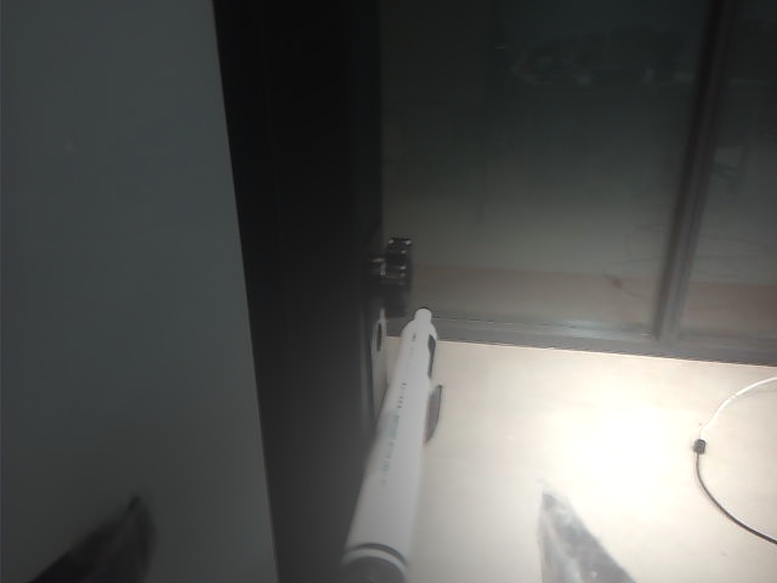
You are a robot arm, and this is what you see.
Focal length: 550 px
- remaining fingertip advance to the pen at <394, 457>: 4 cm
